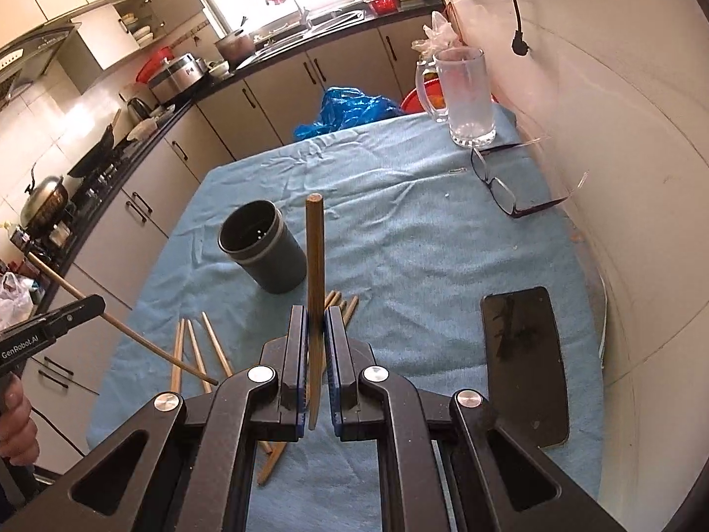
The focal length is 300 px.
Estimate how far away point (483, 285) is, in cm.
28.3
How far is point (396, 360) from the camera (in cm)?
27.5
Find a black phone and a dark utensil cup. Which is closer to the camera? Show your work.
Black phone: pixel (528, 392), depth ≈ 18.7 cm
Dark utensil cup: pixel (257, 245), depth ≈ 32.6 cm
Comparison: 18.7 < 32.6
Answer: black phone
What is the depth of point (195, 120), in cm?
156.3
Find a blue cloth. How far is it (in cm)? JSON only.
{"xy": [419, 238], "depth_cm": 36.1}
